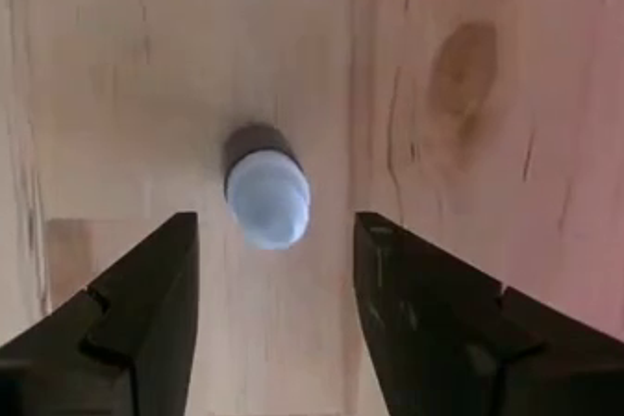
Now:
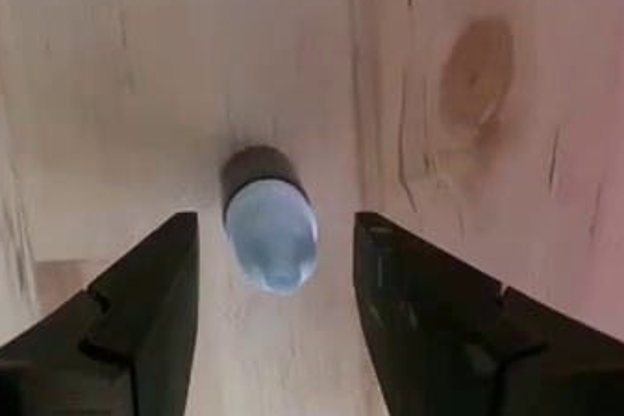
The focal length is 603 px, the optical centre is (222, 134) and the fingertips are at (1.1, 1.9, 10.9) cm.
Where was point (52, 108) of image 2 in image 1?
[73, 78]
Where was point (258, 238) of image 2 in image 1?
[256, 201]
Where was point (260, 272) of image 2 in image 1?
[256, 230]
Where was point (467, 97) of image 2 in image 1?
[453, 92]
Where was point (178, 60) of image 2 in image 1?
[192, 40]
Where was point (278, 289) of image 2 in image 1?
[272, 244]
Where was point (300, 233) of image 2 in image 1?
[295, 199]
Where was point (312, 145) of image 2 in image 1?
[308, 125]
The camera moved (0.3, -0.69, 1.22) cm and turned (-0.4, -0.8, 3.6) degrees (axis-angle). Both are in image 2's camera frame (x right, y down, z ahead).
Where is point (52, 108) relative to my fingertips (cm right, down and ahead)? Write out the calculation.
In image 1: (73, 78)
Lens distortion: small
Without the rotation = (73, 78) rotated by (0.4, 0.8, -3.6) degrees = (78, 83)
Disparity in x = 78 - 52 = 26 px
Pixels from centre = 78 - 222 = -144 px
Depth = (focal length × move right - pixels from centre × move ahead) / disparity = (603 × 0.3 - (-144) × 1.22) / 26 = (180.9 - (-175.68)) / 26 = 356.58 / 26 = 13.7 cm
Right of the camera = (x - centre x) × depth / focal length = (52 - 222) × 13.7 / 603 = -3.9 cm
Down from the camera = (y - centre y) × depth / focal length = (108 - 134) × 13.7 / 603 = -0.6 cm
From the fingertips = (right, down, depth) - fingertips = (-3.9, -0.6, 13.7) - (1.1, 1.9, 10.9) = (-5.0, -2.5, 2.8) cm
Between the fingers? no
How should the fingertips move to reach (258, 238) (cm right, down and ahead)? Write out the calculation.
In image 1: (256, 201)
Lens distortion: small
Without the rotation = (256, 201) rotated by (0.4, 0.8, -3.6) degrees = (268, 194)
Disparity in y = 194 - 238 = -44 px
Pixels from centre = 194 - 134 = 60 px
Depth = (focal length × move down - pixels from centre × move ahead) / disparity = (603 × (-0.69) - 60 × 1.22) / (-44) = (-416.07 - 73.2) / (-44) = -489.27 / (-44) = 11.1 cm
Right of the camera = (x - centre x) × depth / focal length = (258 - 222) × 11.1 / 603 = 0.7 cm
Down from the camera = (y - centre y) × depth / focal length = (238 - 134) × 11.1 / 603 = 1.9 cm
From the fingertips = (right, down, depth) - fingertips = (0.7, 1.9, 11.1) - (1.1, 1.9, 10.9) = (-0.4, 0.0, 0.2) cm
Between the fingers? yes
